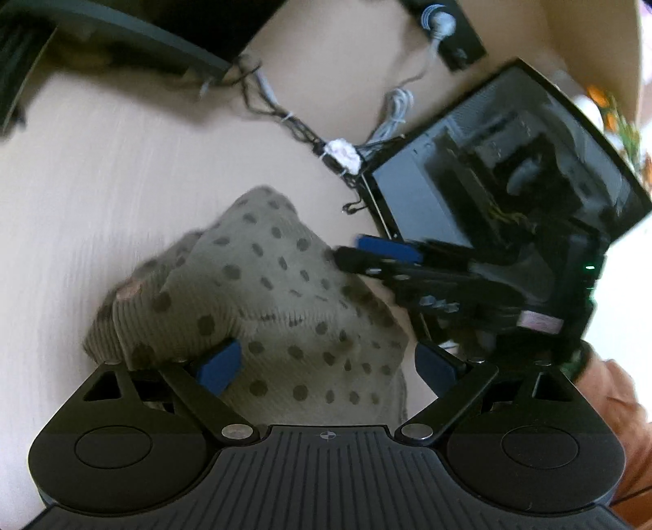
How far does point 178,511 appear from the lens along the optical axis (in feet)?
0.11

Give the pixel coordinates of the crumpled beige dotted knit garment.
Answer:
[261,285]

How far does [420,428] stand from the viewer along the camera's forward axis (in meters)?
0.06

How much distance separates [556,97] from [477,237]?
0.27 m

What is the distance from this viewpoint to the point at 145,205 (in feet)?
0.66

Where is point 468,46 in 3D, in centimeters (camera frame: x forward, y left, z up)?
(38.7, -25.0, 40.3)

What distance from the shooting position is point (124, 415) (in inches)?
2.20

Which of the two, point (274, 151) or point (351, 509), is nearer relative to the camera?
point (351, 509)

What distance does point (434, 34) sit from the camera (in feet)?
1.08

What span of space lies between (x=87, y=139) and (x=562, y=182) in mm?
539

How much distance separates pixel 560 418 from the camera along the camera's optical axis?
52 millimetres

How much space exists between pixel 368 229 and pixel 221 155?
0.904 feet

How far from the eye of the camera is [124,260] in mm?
166

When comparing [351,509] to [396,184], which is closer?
[351,509]

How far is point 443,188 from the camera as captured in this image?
0.45 metres

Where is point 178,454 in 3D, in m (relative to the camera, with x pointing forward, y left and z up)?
(0.048, 0.030, -0.037)

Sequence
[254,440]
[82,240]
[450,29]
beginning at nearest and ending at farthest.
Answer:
[254,440]
[82,240]
[450,29]

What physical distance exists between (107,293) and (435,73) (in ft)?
1.92
